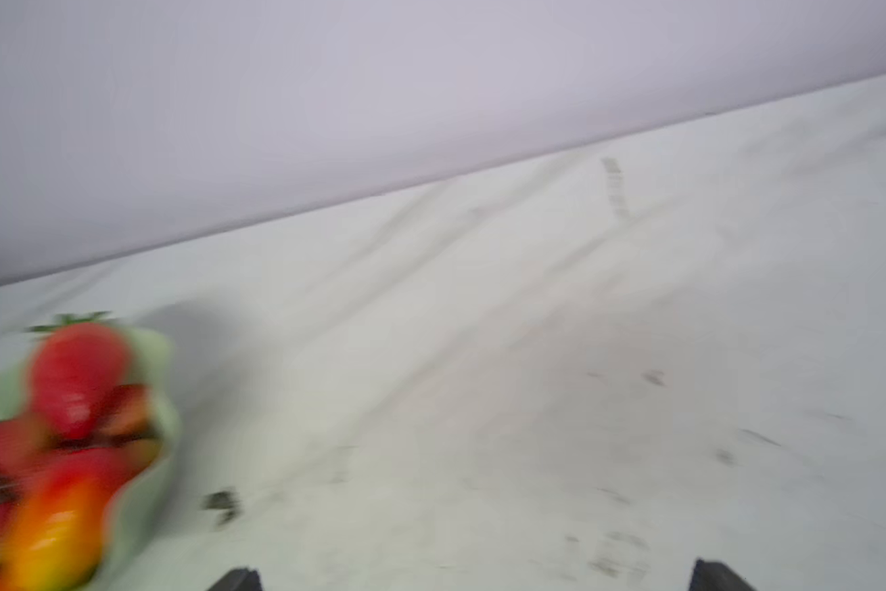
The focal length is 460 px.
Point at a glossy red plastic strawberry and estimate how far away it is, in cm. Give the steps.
Position in the image: (83, 354)
Endpoints: (35, 353), (109, 394)
Size in the image = sqrt((109 - 35)^2 + (394 - 353)^2) = 85 px
Real size ≈ 5.5 cm
Distance = focal length * real size / size in the image = 460 * 5.5 / 85 = 29.8 cm
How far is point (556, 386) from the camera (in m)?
0.301
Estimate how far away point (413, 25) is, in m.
0.366
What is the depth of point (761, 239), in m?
0.319
